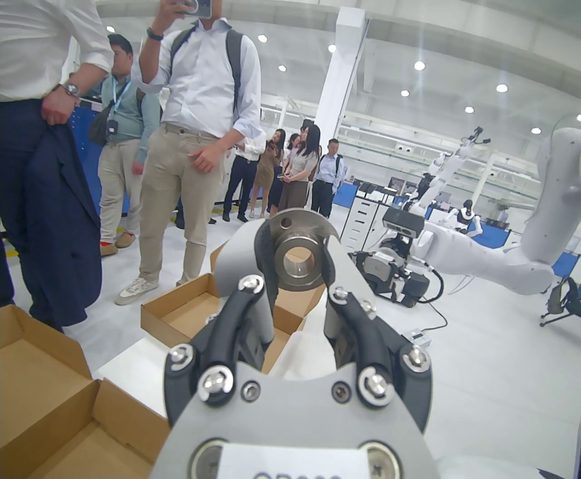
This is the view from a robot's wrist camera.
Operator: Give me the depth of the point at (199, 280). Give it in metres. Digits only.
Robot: 0.63
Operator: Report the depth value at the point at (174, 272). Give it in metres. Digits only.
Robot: 1.71
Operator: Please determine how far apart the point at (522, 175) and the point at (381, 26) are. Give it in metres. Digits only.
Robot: 4.40
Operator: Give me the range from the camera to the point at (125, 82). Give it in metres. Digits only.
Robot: 1.48
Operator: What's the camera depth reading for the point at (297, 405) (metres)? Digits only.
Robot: 0.06
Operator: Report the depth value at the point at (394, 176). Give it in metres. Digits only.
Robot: 5.21
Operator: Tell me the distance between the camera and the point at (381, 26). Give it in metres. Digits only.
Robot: 3.00
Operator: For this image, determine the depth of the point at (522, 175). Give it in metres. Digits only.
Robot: 4.39
